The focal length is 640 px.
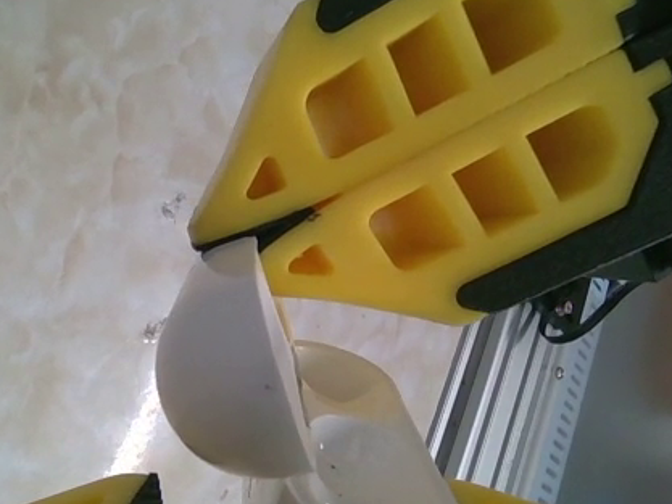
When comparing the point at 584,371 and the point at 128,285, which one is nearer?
the point at 128,285

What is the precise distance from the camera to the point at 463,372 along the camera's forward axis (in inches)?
16.23

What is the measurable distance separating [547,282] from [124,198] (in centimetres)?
20.1

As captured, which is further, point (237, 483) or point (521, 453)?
point (521, 453)

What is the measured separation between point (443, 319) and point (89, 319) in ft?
0.613

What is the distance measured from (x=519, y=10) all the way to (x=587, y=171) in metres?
0.024

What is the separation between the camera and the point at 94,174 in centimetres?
24.6

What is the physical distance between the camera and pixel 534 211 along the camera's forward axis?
0.090m

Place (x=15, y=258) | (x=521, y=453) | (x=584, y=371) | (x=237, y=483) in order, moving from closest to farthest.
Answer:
(x=15, y=258) → (x=237, y=483) → (x=521, y=453) → (x=584, y=371)

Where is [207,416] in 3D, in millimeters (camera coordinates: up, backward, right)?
(-16, -61, -13)

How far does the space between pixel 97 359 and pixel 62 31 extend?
128 millimetres

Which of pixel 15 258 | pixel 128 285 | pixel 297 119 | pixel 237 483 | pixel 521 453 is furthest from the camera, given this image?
pixel 521 453

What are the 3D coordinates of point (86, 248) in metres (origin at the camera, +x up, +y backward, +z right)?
(0.001, -0.242, -0.098)

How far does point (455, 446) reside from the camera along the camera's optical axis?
0.404 m

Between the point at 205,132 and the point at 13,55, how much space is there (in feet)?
0.276

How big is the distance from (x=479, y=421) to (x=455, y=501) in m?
0.364

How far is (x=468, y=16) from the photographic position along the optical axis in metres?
0.093

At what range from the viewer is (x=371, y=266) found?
9.2 centimetres

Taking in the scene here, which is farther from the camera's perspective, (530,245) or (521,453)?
(521,453)

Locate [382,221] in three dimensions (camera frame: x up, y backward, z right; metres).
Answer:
(0.005, -0.102, 0.007)

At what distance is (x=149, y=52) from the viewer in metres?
0.264

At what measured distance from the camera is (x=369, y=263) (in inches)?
3.61

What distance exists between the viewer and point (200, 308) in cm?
6.5
